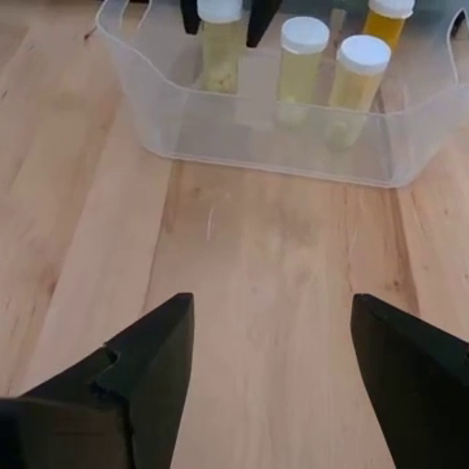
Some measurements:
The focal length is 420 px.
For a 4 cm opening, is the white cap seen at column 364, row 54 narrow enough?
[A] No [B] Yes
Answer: B
